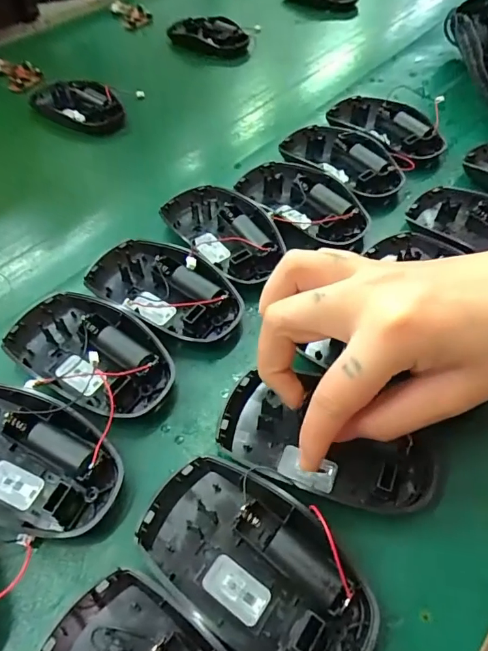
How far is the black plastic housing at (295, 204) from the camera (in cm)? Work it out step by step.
Edges: (268, 162), (347, 248)
Real size: about 8.6 cm
Size in pixels = sqrt((347 - 268)^2 + (248 - 162)^2) = 117 px
Focal length: about 460 px
Depth = focal length * real size / size in pixels = 460 * 8.6 / 117 = 33.8 cm
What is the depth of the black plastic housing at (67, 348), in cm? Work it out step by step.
Edges: (32, 307), (162, 402)
Real size: about 9.1 cm
Size in pixels = sqrt((162 - 32)^2 + (402 - 307)^2) = 161 px
Depth = focal length * real size / size in pixels = 460 * 9.1 / 161 = 26.0 cm
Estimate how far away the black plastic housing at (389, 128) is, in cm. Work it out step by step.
Edges: (338, 101), (445, 149)
Real size: about 9.9 cm
Size in pixels = sqrt((445 - 338)^2 + (149 - 101)^2) = 117 px
Depth = focal length * real size / size in pixels = 460 * 9.9 / 117 = 38.9 cm
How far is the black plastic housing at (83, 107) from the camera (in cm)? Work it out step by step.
Edges: (31, 95), (125, 123)
Real size: about 9.2 cm
Size in pixels = sqrt((125 - 31)^2 + (123 - 95)^2) = 98 px
Depth = focal length * real size / size in pixels = 460 * 9.2 / 98 = 43.2 cm
